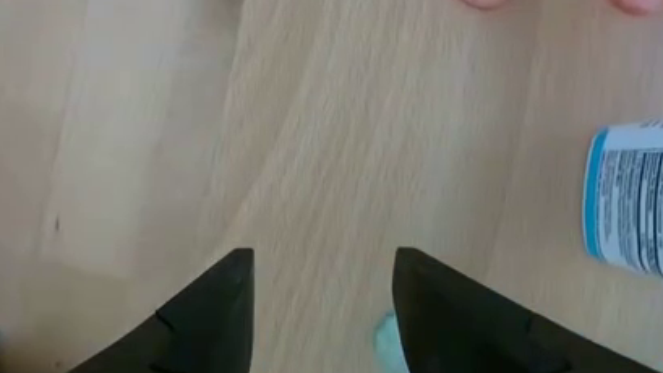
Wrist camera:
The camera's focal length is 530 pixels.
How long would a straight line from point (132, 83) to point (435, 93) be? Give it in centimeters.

Around 14 cm, point to point.

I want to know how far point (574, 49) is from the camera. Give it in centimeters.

Somewhere near 20 cm.

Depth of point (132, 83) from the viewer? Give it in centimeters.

Estimated at 23 cm.

